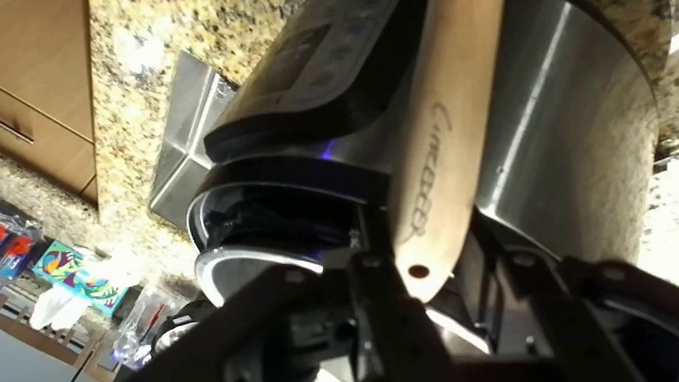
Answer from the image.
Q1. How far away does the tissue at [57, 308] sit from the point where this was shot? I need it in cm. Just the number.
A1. 133.5

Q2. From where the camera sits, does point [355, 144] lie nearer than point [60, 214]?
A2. yes

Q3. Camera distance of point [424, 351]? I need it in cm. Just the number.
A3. 9.0

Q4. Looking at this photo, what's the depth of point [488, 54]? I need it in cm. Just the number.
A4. 14.8

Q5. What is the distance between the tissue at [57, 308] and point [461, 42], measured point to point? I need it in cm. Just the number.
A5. 144.6

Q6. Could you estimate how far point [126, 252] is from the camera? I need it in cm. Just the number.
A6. 120.0

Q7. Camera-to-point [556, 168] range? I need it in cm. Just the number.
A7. 22.5

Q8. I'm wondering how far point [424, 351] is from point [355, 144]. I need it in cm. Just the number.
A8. 13.4

